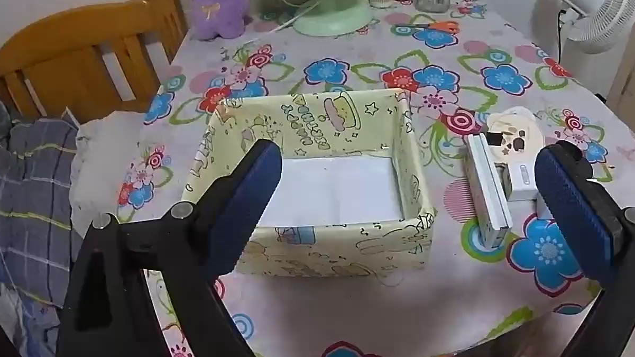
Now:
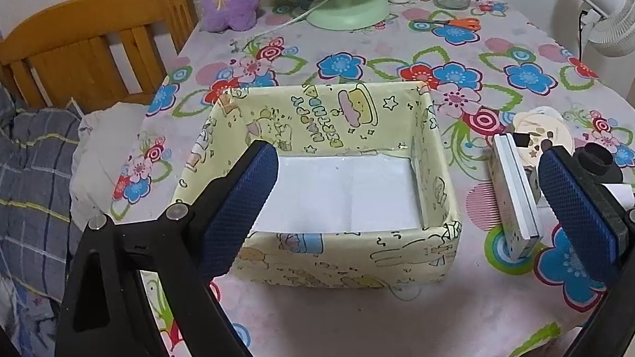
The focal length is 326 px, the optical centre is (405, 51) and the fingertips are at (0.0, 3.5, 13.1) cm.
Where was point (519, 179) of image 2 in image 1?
[490, 175]
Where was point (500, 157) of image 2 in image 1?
[473, 155]
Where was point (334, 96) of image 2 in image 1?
[320, 104]
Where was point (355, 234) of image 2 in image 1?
[342, 225]
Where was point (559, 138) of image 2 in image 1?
[530, 137]
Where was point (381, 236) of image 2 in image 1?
[364, 227]
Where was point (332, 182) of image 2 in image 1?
[321, 181]
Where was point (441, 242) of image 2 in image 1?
[416, 231]
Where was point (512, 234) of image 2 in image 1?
[484, 225]
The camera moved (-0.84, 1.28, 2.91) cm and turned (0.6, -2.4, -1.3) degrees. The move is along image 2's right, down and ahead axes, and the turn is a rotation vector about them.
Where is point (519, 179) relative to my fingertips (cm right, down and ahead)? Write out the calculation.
Match in image 1: (490, 175)
Lens distortion: too large to triangulate
Estimated depth ≈ 26.1 cm
Right of the camera ≈ 10.1 cm
Down from the camera ≈ 11.4 cm
From the fingertips = (right, down, depth) - fingertips = (10.1, 11.4, 26.1) - (0.0, 3.5, 13.1) = (10.1, 7.9, 13.0) cm
Between the fingers? no
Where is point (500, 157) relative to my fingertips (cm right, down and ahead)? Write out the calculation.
Match in image 1: (473, 155)
Lens distortion: too large to triangulate
Estimated depth ≈ 28.6 cm
Right of the camera ≈ 8.9 cm
Down from the camera ≈ 9.9 cm
From the fingertips = (right, down, depth) - fingertips = (8.9, 9.9, 28.6) - (0.0, 3.5, 13.1) = (8.9, 6.4, 15.5) cm
Between the fingers? no
